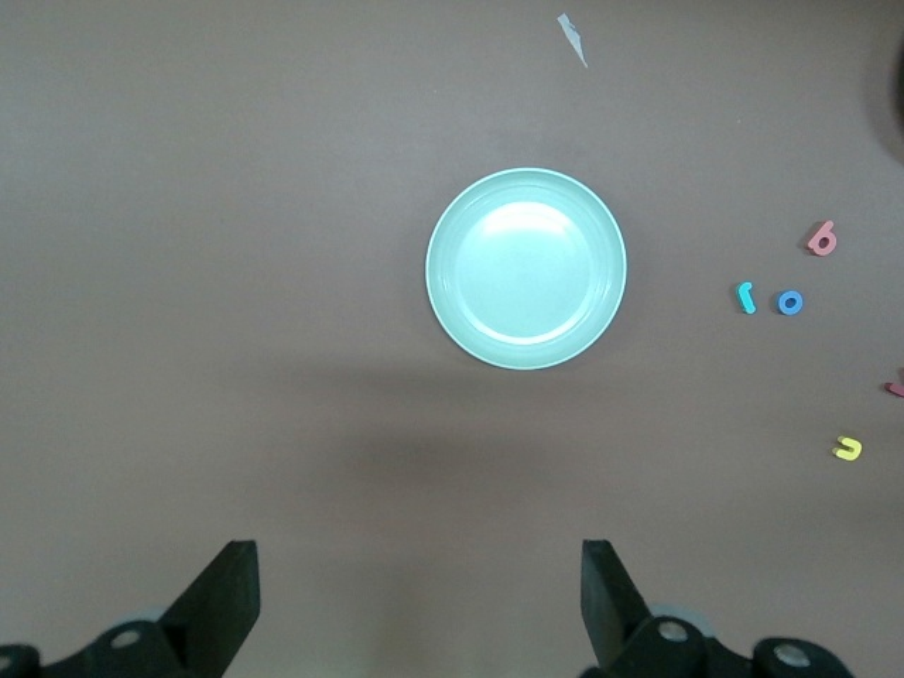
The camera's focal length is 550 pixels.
Q1. Say how the jaws should travel, in their own frame, to arrive at the green plate at (526, 253). (in millimeters)
A1. right by 80, up by 120, forward by 404

